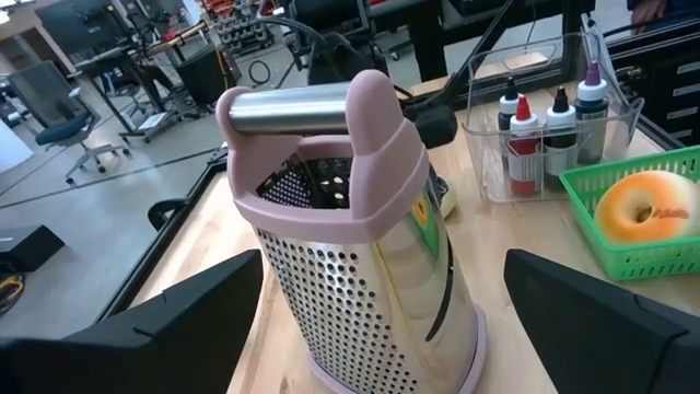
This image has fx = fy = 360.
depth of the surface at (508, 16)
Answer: 23.2 in
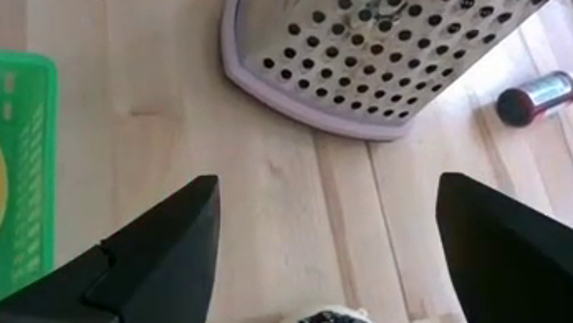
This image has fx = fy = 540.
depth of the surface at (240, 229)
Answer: 12.8 in
